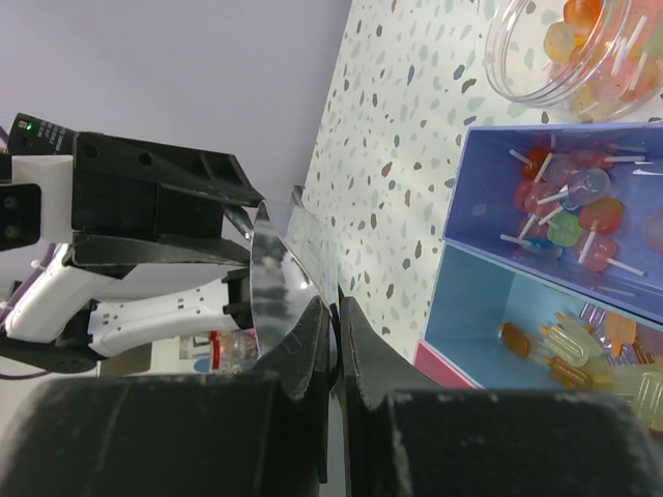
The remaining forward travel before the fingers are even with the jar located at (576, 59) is 141 mm.
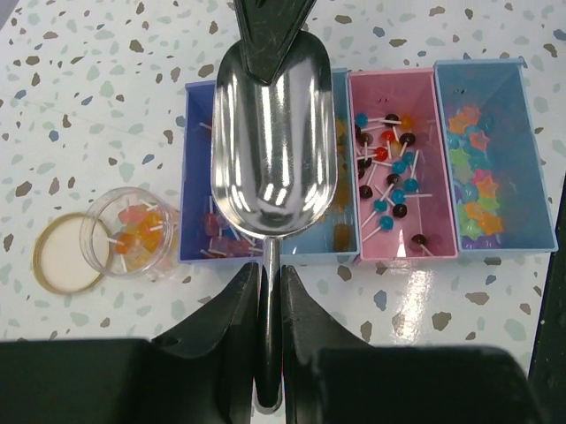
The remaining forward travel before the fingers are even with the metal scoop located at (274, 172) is 32 mm.
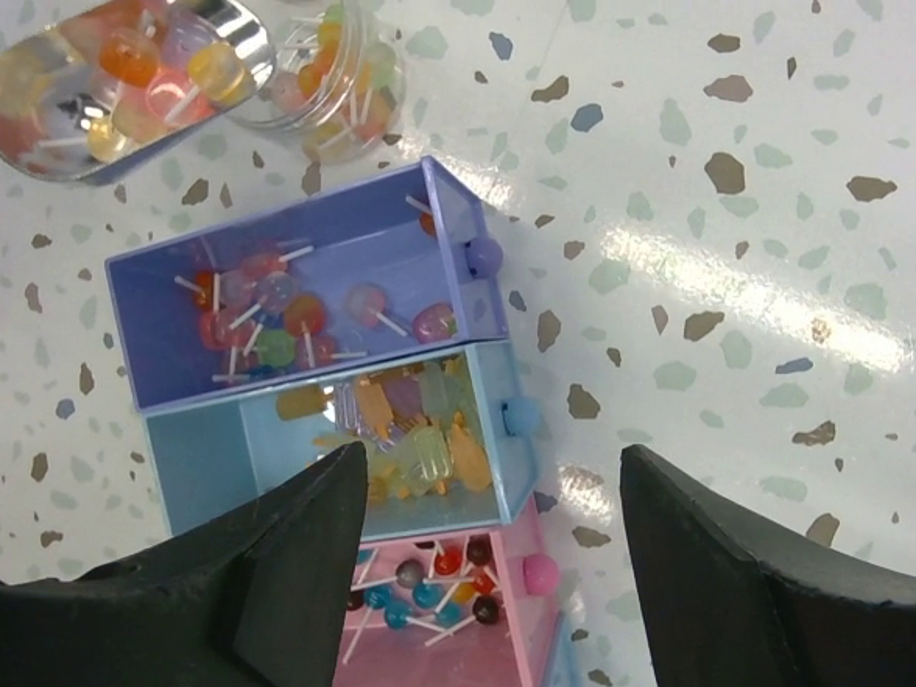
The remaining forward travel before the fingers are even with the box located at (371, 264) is 172 mm.
